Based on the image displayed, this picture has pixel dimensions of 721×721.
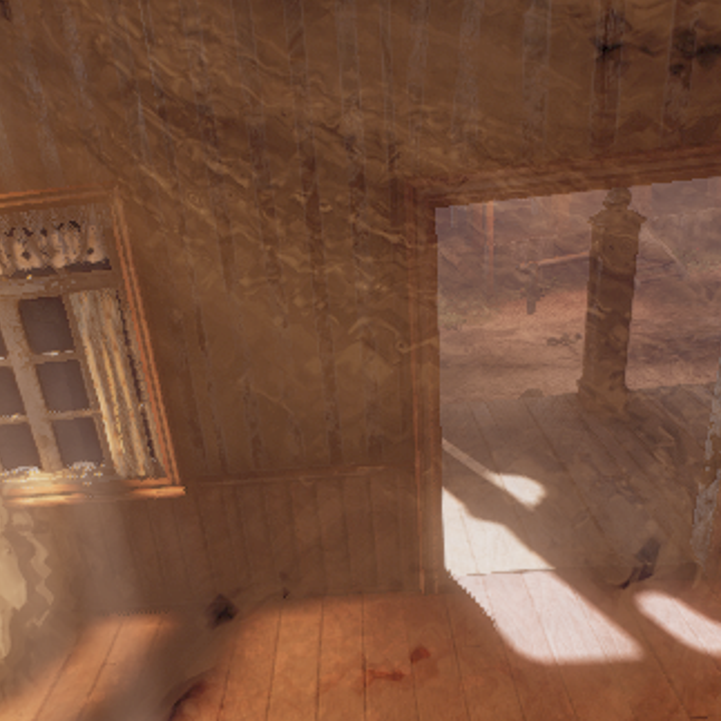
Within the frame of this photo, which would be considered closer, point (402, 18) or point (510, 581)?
point (402, 18)

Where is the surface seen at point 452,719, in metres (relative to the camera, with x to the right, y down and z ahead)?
(0.44, 1.72, 3.20)

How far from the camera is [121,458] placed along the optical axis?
3.92 meters

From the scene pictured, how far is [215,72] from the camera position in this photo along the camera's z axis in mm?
3465

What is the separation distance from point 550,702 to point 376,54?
10.1 ft

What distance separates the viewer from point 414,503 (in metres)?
4.06

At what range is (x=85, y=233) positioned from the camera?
357cm

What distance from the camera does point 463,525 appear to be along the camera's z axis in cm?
492

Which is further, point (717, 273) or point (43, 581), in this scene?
point (717, 273)

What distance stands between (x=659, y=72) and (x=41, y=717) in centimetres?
424

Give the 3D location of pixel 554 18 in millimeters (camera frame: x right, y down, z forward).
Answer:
(801, -1393, 3451)

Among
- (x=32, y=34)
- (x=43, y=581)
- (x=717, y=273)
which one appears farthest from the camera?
(x=717, y=273)

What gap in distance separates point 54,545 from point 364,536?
1897 mm

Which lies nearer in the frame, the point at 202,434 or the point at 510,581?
the point at 202,434

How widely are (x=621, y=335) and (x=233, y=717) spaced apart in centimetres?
477

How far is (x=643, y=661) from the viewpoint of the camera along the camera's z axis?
3529 mm

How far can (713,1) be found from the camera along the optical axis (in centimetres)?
345

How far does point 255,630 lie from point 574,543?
2.13m

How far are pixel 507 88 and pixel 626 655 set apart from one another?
2.79m

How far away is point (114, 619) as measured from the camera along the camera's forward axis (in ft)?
13.5

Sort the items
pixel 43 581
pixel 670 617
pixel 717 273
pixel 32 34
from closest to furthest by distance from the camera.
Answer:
1. pixel 32 34
2. pixel 670 617
3. pixel 43 581
4. pixel 717 273

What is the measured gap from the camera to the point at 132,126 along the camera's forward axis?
3513 millimetres

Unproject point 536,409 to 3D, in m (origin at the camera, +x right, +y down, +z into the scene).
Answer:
(1.63, 0.52, 6.87)
